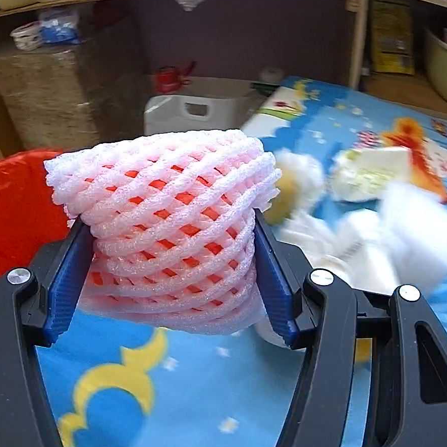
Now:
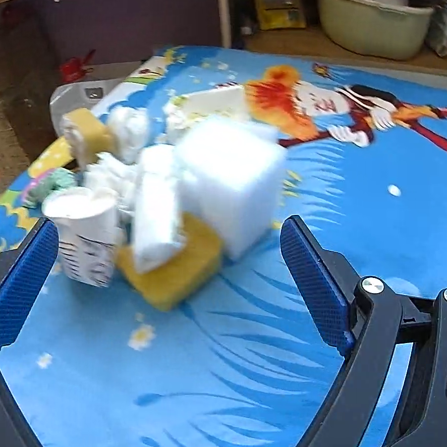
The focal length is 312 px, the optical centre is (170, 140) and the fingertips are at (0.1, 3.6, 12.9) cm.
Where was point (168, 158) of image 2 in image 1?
[374, 224]
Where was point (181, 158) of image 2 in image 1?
[401, 230]
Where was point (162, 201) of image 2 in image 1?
[385, 271]
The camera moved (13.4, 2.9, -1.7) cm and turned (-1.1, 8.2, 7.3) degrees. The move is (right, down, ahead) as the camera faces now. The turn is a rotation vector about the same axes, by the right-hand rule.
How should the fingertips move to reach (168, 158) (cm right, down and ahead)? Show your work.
In image 1: (374, 224)
Lens distortion: too large to triangulate
Estimated depth ≈ 22.4 cm
Right of the camera = (x - centre x) * depth / focal length = (168 - 170) * 22.4 / 312 = -0.1 cm
Down from the camera = (y - centre y) * depth / focal length = (158 - 140) * 22.4 / 312 = 1.3 cm
From the fingertips = (right, down, depth) - fingertips = (-0.1, 1.3, 22.4) - (0.1, 3.6, 12.9) = (-0.2, -2.3, 9.5) cm
Is that point where the fingertips would close? no
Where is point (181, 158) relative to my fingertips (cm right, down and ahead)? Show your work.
In image 1: (401, 230)
Lens distortion: too large to triangulate
Estimated depth ≈ 20.4 cm
Right of the camera = (x - centre x) * depth / focal length = (181 - 170) * 20.4 / 312 = 0.7 cm
Down from the camera = (y - centre y) * depth / focal length = (158 - 140) * 20.4 / 312 = 1.2 cm
From the fingertips = (right, down, depth) - fingertips = (0.7, 1.2, 20.4) - (0.1, 3.6, 12.9) = (0.6, -2.4, 7.5) cm
Is that point where the fingertips would close? no
